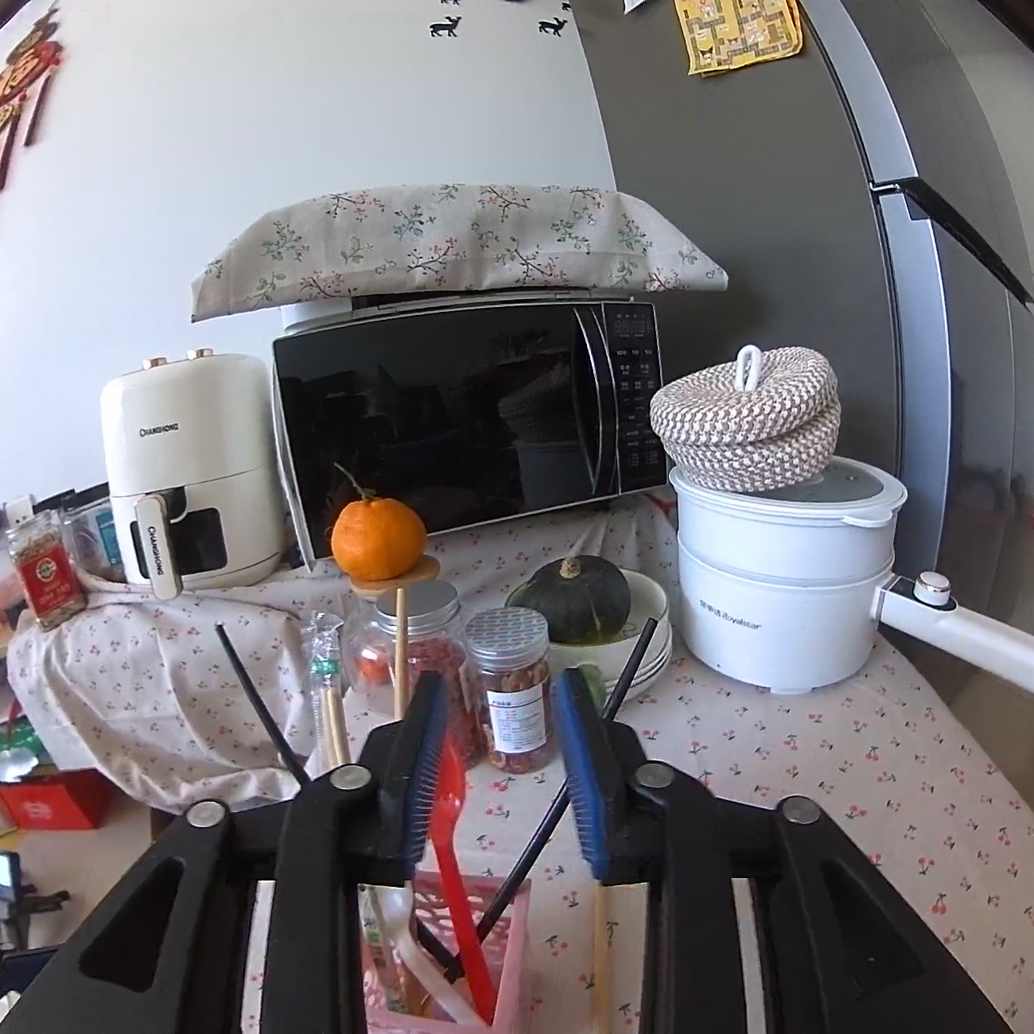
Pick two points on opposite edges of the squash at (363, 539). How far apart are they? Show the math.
Actual size ≈ 7.2 cm
Opposite edges: (345, 572), (387, 498)
Apparent size = sqrt((387 - 345)^2 + (572 - 498)^2) = 85 px
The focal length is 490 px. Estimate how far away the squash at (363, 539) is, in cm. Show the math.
Depth = focal length * actual size / apparent size = 490 * 7.2 / 85 = 41.5 cm
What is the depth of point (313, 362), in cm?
43.5
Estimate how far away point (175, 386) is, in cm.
44.1
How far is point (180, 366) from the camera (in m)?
0.441
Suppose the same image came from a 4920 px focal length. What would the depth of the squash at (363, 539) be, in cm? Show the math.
Depth = focal length * actual size / apparent size = 4920 * 7.2 / 85 = 416.8 cm
